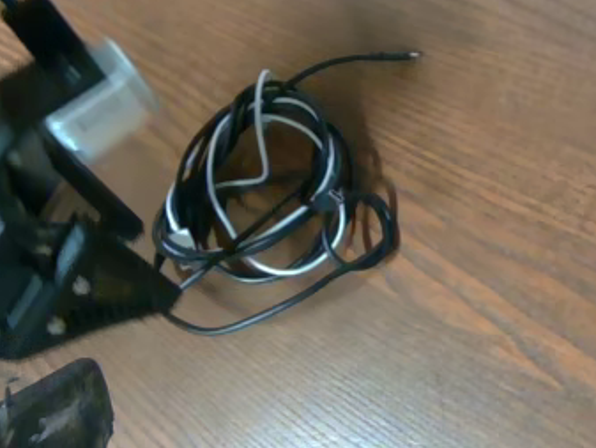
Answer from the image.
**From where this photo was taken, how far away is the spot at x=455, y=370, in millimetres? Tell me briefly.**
The distance between the lens and the spot at x=455, y=370 is 315 millimetres.

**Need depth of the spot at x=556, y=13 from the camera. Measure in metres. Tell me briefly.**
In this image, the depth of the spot at x=556, y=13 is roughly 0.346 metres.

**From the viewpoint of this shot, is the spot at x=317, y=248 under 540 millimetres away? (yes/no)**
yes

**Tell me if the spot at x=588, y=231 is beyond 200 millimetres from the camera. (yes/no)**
yes

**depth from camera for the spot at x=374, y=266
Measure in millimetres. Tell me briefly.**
The spot at x=374, y=266 is at a depth of 354 millimetres.

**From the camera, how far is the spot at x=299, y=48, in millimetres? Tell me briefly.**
From the viewpoint of this photo, the spot at x=299, y=48 is 430 millimetres away.

